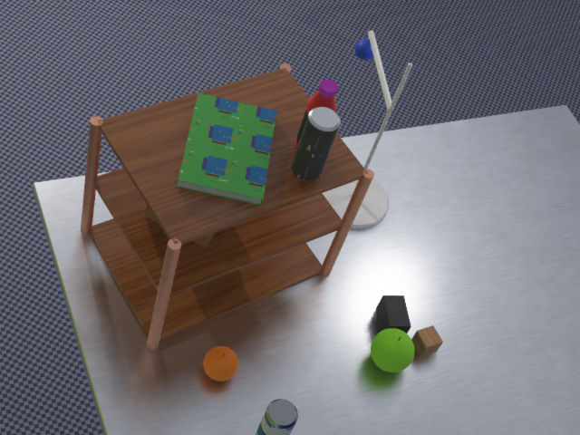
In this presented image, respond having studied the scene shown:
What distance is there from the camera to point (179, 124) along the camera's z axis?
1649 millimetres

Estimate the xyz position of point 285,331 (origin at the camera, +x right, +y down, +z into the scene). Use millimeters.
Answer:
(-8, 214, 1811)

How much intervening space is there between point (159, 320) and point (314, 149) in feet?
1.305

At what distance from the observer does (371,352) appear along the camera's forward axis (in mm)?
1785

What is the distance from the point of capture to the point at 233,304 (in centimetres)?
181.1

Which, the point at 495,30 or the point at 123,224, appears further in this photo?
the point at 495,30

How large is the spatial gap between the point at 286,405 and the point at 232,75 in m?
1.735

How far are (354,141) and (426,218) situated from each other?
0.804 ft

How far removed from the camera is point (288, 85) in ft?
5.800

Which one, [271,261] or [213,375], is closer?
[213,375]

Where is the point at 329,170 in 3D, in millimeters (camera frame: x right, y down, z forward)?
(68, -80, 1661)

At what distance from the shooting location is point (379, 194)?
2.056 meters

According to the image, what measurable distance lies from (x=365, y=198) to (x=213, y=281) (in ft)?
1.328

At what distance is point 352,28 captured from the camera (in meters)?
3.392

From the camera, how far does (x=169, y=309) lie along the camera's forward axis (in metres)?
1.773

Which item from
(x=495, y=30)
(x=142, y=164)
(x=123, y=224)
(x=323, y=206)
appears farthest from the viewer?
(x=495, y=30)

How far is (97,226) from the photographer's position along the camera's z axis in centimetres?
185.1
